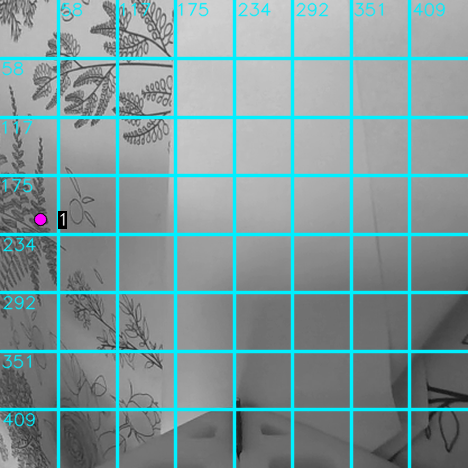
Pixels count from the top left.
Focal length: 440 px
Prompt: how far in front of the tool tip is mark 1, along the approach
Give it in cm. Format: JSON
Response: {"result_cm": 7.6}

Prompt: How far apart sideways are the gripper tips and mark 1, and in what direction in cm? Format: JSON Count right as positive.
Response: {"right_cm": -6.8}

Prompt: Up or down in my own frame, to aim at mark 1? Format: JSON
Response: {"result": "up"}

